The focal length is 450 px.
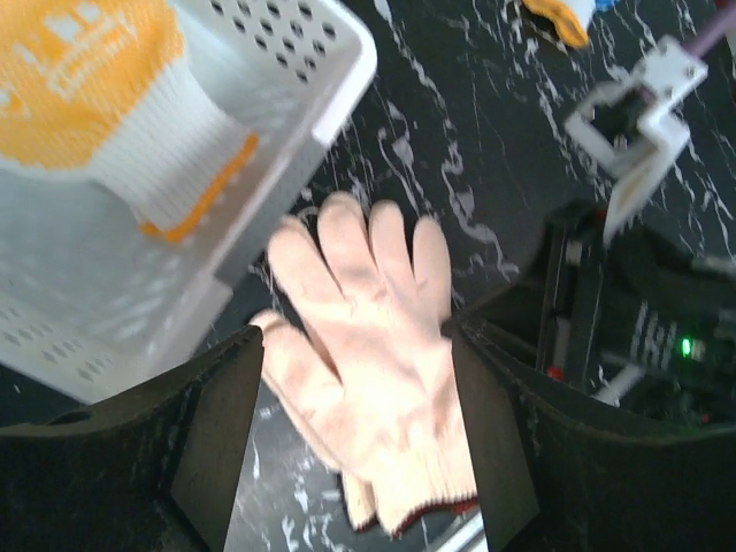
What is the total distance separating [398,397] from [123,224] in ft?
0.636

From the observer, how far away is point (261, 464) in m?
0.274

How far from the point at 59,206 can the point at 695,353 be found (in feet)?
1.045

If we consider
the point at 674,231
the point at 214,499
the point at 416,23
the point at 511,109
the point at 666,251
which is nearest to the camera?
the point at 214,499

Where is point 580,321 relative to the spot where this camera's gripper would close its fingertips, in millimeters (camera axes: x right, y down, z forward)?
(105, 1, 63)

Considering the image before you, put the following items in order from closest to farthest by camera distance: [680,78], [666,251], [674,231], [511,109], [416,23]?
[680,78], [666,251], [416,23], [511,109], [674,231]

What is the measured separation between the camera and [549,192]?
37.1 cm

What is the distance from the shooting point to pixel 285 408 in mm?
277

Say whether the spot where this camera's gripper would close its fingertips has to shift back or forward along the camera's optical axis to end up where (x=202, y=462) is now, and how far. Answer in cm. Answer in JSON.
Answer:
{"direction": "back", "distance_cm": 5.5}

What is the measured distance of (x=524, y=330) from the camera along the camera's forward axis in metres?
0.262

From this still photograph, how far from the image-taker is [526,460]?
8.4cm

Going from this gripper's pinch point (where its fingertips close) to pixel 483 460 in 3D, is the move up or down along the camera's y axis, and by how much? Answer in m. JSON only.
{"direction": "down", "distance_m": 0.027}

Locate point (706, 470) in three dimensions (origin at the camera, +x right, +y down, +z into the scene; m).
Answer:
(0.035, 0.019, 0.045)

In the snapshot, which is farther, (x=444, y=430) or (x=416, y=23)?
(x=416, y=23)

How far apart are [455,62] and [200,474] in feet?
1.117

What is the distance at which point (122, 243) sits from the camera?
24.8cm

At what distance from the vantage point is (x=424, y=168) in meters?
0.327

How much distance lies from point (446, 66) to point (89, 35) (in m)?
0.235

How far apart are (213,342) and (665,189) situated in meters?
0.430

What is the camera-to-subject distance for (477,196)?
0.344 m

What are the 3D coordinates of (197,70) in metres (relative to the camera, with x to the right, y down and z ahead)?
(-0.097, -0.125, 0.267)

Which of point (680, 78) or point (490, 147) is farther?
point (490, 147)

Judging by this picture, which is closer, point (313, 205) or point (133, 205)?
point (133, 205)

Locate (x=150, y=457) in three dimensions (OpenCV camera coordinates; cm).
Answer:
(-3.3, 2.8, 7.1)

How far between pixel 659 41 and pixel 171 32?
1.474 ft

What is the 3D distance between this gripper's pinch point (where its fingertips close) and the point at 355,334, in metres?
0.140

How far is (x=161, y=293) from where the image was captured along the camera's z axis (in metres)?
0.255
